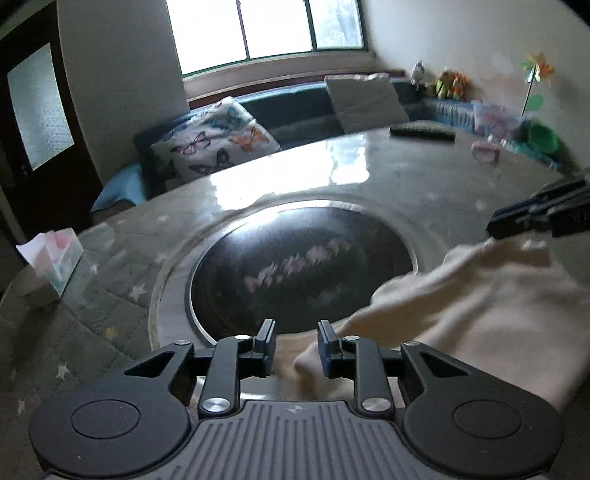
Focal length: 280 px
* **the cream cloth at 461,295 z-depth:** 179 millimeters
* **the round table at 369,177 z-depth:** 397 millimeters
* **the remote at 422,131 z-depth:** 546 millimeters
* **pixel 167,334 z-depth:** 222 millimeters
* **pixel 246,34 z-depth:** 1895 millimeters
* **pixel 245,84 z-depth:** 2015 millimeters
